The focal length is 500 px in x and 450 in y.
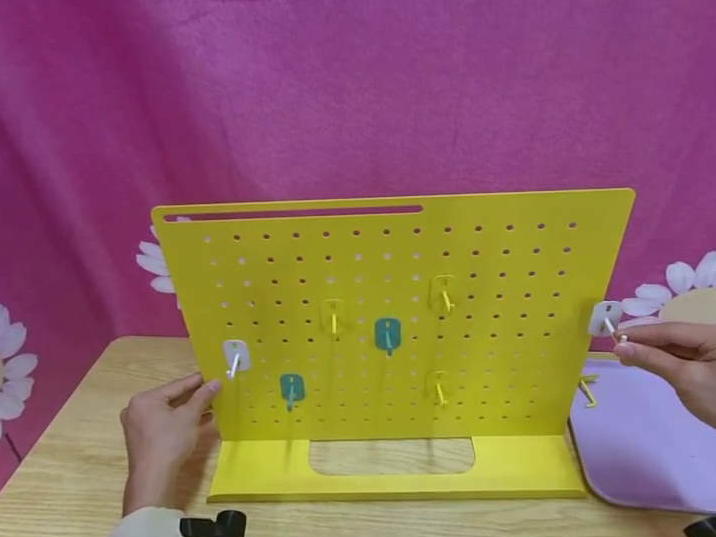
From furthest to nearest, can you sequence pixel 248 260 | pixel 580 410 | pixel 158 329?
1. pixel 158 329
2. pixel 580 410
3. pixel 248 260

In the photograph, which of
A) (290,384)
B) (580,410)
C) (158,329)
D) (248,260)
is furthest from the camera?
(158,329)

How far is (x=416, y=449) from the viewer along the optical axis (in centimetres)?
56.5

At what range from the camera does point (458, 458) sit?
0.553 meters

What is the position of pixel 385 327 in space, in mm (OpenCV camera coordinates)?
(27, 65, 488)

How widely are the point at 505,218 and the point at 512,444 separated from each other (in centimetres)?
30.6

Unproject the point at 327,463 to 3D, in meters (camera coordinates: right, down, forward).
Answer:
(-0.035, 0.244, 0.550)

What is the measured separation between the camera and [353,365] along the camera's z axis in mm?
515

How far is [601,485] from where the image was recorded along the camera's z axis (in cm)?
51.3

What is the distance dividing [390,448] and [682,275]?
411mm

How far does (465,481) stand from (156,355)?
45.9 centimetres

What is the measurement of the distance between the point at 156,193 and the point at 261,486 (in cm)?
38.1

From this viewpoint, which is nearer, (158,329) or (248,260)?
(248,260)

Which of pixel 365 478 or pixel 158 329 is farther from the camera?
pixel 158 329

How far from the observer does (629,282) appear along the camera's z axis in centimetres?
61.4

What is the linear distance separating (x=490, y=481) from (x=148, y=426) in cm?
35.6

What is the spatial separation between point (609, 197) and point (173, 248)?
0.370 m

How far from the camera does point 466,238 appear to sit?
1.437ft

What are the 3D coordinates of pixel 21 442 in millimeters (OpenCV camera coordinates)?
(-389, 223, 557)

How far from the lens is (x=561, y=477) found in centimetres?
52.3

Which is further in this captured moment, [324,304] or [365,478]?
[365,478]

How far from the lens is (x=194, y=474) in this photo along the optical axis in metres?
0.543

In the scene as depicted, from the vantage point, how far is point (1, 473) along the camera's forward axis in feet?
1.741
